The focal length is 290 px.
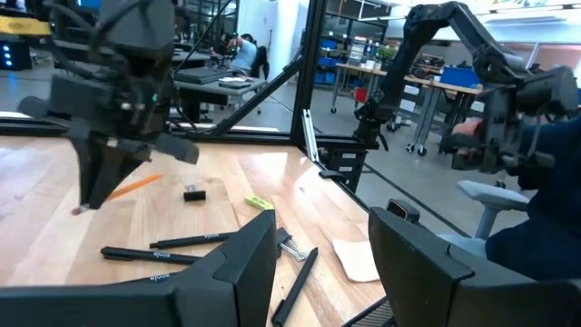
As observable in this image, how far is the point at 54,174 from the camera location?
0.478 m

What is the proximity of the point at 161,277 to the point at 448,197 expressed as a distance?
119.04 inches

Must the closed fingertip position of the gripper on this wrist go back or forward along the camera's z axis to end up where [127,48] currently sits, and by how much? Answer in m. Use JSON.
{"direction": "forward", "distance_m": 0.154}

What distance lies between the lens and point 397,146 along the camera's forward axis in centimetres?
430.3

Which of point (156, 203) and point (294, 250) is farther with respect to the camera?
point (156, 203)

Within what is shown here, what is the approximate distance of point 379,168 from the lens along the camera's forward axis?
332.5 centimetres

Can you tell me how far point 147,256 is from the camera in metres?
0.330

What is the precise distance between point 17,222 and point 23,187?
99 millimetres

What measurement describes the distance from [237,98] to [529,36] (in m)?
5.051

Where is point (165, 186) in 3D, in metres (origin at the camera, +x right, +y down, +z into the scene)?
(-0.217, 0.034, 0.500)

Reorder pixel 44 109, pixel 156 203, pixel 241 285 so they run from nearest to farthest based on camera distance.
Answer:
pixel 241 285
pixel 44 109
pixel 156 203

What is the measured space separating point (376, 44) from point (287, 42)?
5.466 feet

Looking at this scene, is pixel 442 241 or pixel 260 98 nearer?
pixel 442 241

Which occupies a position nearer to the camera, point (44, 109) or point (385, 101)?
point (44, 109)

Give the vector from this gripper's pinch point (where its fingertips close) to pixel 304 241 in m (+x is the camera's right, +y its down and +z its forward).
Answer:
(0.006, 0.085, 0.304)

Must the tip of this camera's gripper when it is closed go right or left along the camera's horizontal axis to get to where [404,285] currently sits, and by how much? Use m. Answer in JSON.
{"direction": "right", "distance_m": 0.020}

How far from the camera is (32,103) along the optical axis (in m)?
0.298

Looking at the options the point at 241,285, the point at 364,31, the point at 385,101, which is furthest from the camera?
the point at 364,31

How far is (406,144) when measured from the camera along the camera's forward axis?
4.459 metres

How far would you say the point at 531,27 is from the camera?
4.203 meters

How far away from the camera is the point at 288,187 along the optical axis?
570mm

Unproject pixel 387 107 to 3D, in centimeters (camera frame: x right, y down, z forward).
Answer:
(27.5, -17.2, 85.5)

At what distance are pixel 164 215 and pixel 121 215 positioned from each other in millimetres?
56

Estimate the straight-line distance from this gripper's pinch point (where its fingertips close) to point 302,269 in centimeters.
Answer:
26.2

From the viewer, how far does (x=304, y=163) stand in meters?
0.712

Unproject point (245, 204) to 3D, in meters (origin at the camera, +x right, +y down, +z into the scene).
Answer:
(-0.077, 0.062, 0.482)

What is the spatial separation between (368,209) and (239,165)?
28.1 cm
